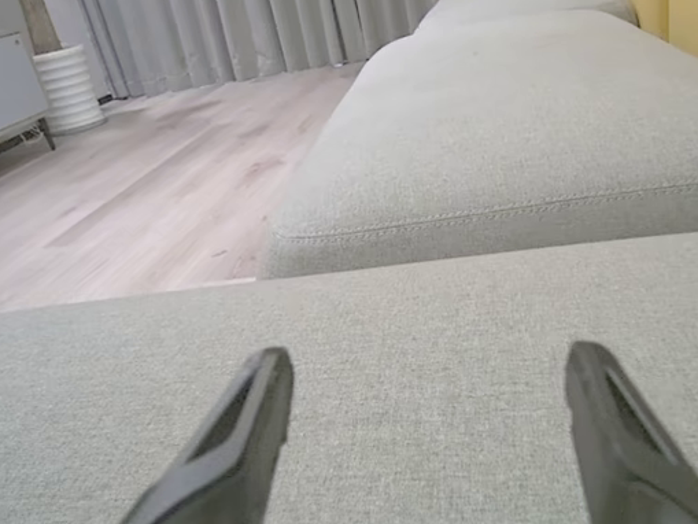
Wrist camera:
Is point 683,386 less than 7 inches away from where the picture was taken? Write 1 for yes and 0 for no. 0
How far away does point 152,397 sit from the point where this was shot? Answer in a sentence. Point 152,397 sits about 12.9 inches away.
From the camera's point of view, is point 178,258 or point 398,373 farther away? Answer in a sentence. The farther one is point 178,258.
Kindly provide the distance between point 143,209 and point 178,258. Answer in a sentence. They're about 19.3 inches apart.
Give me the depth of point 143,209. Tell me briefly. Estimated at 79.3 inches.
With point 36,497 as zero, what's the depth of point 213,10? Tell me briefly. 136.6 inches behind.
